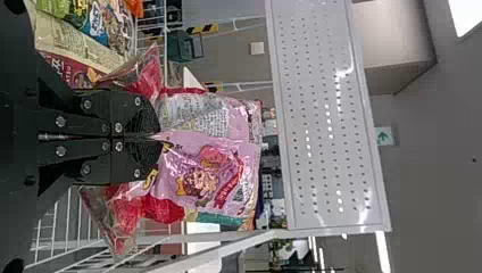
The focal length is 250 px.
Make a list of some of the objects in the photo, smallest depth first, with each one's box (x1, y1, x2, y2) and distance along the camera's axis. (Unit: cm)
1. colorful snack bag: [39, 50, 105, 89], 38.1 cm
2. white perforated metal shelf: [266, 0, 391, 235], 48.7 cm
3. colorful snack bag: [36, 0, 134, 58], 49.5 cm
4. green exit sign: [375, 126, 394, 146], 295.9 cm

